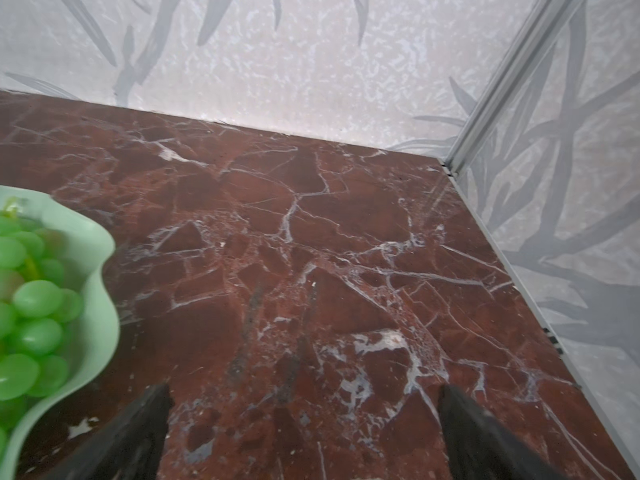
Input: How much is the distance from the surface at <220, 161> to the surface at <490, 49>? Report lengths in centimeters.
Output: Roughly 44.0 cm.
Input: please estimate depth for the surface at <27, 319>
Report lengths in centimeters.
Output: Roughly 13.0 cm.
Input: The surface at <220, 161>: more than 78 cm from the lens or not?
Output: No.
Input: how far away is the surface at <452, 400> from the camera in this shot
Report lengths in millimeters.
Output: Roughly 88 mm.
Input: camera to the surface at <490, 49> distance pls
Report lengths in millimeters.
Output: Roughly 438 mm.
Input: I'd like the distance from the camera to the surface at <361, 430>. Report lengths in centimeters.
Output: Roughly 19.9 cm.
